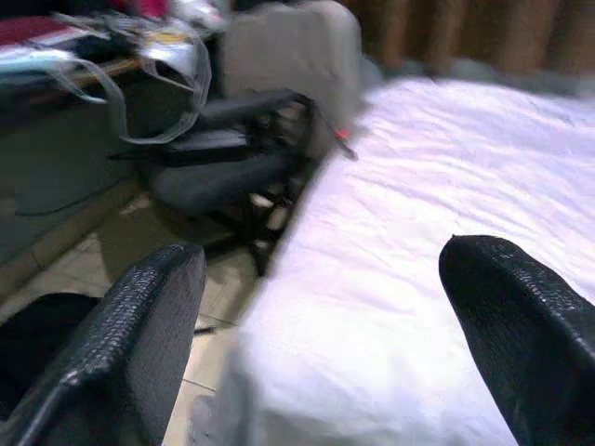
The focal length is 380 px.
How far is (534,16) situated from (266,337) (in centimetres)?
103.8

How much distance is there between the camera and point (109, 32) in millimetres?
883

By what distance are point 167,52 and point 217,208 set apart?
0.374m

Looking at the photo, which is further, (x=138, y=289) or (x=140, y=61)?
(x=140, y=61)

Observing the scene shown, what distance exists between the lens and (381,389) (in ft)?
0.997

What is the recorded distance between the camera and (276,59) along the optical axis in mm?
895

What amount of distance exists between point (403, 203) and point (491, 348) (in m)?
0.475

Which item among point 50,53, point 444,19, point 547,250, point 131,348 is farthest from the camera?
point 444,19

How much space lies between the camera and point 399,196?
55.8cm

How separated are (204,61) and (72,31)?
11.87 inches

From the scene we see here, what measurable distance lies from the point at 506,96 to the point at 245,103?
0.641 m

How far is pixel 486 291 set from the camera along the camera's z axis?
0.081 metres

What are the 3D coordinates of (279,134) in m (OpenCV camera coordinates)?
(-0.051, -0.212, 0.916)

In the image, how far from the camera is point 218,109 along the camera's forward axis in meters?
0.755

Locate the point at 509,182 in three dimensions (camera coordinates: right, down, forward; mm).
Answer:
(342, -65, 619)

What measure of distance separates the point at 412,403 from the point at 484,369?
240mm

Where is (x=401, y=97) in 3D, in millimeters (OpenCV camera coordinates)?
(245, -305, 923)

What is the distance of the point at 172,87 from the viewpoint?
893 millimetres

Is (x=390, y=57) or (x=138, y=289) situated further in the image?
(x=390, y=57)

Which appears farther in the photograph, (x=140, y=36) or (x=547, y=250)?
(x=140, y=36)

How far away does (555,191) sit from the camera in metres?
0.605

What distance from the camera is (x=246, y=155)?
92.7 cm

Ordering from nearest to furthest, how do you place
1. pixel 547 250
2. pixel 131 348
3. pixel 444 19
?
pixel 131 348, pixel 547 250, pixel 444 19
